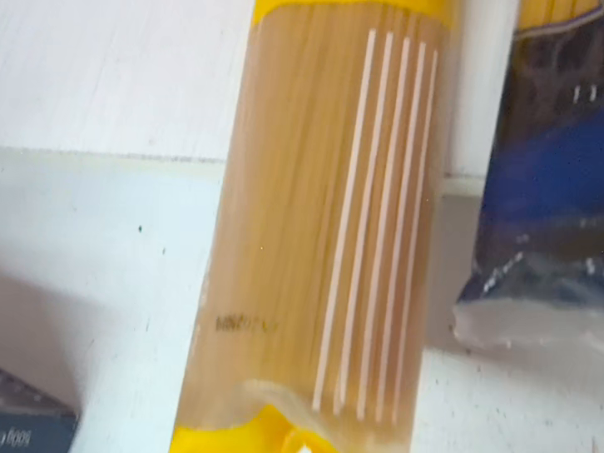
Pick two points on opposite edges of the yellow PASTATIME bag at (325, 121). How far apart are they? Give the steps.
Real span: about 7.0 cm
Opposite edges: (237, 109), (444, 139)
Span in the image = sqrt((444 - 237)^2 + (139 - 109)^2) = 209 px
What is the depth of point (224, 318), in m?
0.165
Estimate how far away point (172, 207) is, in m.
0.304
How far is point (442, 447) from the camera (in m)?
0.221
